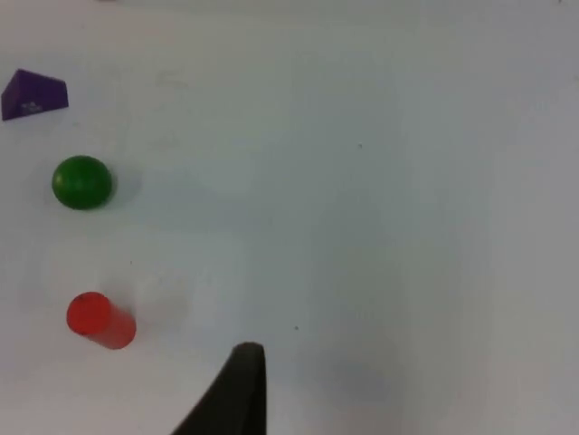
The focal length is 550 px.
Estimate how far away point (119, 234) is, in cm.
44.7
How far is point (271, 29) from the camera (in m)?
0.530
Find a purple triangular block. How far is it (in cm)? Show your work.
Position in the image: (35, 95)
Endpoints: (27, 71), (36, 113)
Apparent size = √((36 - 27)² + (113 - 71)²) = 43 px
Physical size ≈ 3.6 cm
Distance from the camera = focal length × physical size / apparent size = 550 × 3.6 / 43 = 46.0 cm
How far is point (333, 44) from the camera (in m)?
0.521
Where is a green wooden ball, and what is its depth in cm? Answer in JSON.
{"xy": [82, 181], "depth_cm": 42.7}
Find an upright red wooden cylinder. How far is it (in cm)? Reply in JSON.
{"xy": [100, 319], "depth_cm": 35.8}
